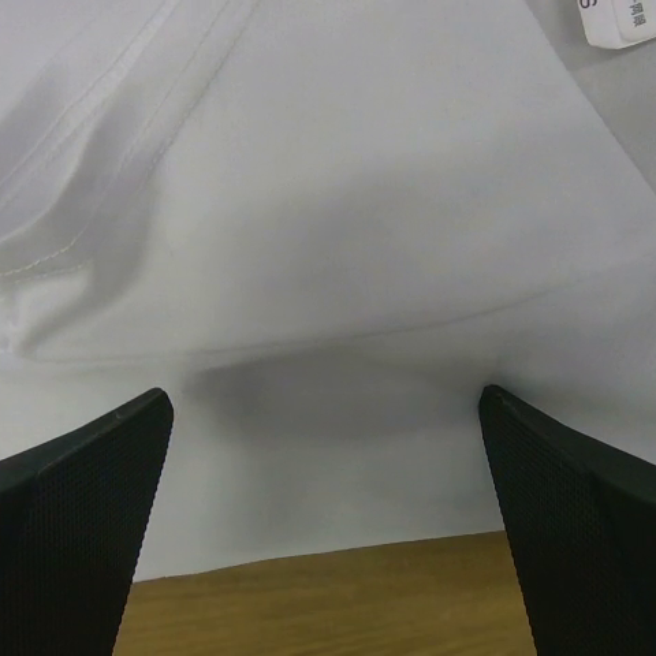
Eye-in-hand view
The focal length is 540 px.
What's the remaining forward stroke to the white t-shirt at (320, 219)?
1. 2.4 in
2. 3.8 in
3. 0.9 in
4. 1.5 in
4.
